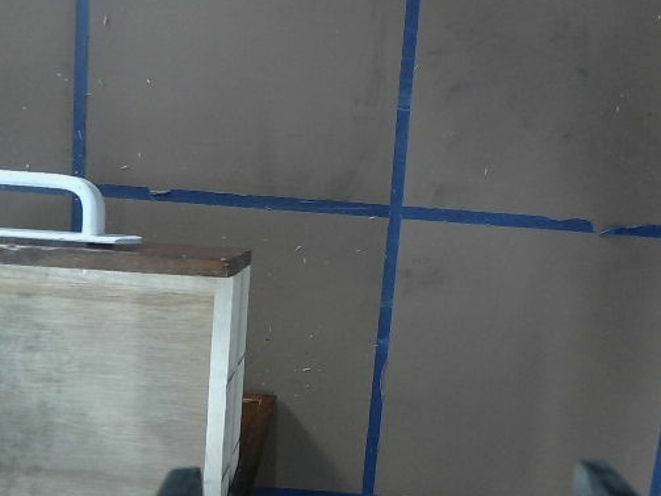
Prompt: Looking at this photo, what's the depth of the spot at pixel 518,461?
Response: 496 mm

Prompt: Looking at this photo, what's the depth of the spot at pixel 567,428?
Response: 492 mm

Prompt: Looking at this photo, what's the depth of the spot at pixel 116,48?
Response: 457 mm

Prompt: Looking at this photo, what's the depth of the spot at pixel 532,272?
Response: 475 mm

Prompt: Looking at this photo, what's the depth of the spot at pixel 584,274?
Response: 475 mm

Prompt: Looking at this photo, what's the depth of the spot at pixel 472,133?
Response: 462 mm

